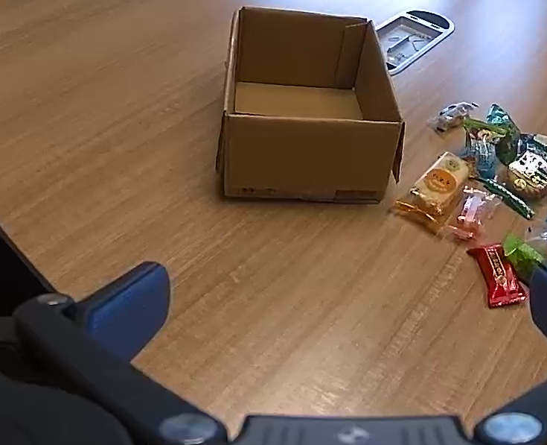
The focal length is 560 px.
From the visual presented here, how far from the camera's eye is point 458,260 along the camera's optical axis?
48.2 centimetres

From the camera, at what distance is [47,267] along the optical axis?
0.455 meters

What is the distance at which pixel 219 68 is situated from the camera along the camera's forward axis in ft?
2.231

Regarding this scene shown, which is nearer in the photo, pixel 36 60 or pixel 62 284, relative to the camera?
pixel 62 284

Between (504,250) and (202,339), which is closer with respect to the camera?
(202,339)

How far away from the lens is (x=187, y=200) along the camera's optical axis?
522 millimetres

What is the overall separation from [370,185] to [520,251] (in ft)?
0.489

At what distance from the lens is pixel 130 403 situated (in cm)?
7.2

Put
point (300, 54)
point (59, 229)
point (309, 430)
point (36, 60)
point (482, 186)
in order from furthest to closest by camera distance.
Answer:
point (36, 60), point (300, 54), point (482, 186), point (59, 229), point (309, 430)

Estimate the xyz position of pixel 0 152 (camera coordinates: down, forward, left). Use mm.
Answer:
(-65, 552, 300)

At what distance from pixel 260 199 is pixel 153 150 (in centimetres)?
13.0

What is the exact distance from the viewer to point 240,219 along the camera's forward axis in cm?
50.9

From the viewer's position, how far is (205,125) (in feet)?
1.970

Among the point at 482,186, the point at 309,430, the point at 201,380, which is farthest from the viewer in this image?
the point at 482,186

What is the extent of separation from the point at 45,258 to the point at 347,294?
0.861ft

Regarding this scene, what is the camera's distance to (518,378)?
398mm

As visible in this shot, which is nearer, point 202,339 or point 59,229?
point 202,339

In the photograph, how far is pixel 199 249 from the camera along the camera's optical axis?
0.482m

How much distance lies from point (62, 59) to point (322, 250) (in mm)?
449

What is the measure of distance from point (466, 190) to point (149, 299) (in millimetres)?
466

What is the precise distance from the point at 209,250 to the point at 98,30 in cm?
43.8

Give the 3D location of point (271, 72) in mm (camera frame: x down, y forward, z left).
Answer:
(-175, 638, 4)

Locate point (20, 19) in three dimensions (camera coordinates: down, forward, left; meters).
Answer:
(-0.296, 0.760, 0.404)
